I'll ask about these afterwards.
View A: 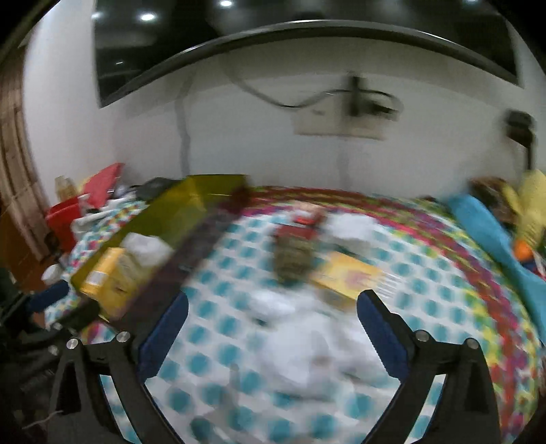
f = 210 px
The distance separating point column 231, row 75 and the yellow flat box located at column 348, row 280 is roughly 0.43m.
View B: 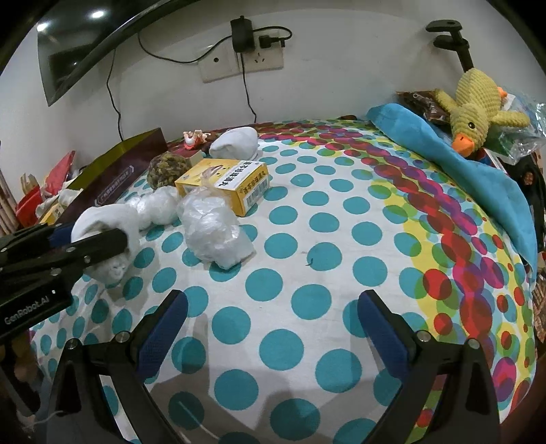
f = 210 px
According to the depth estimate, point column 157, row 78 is 0.34m from the camera.
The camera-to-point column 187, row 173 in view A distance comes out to 0.53m.
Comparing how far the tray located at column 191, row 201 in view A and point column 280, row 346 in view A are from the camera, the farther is the tray located at column 191, row 201 in view A.
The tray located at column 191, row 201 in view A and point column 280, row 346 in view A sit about 0.38m from each other.
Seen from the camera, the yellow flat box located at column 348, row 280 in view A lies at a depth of 0.20m.
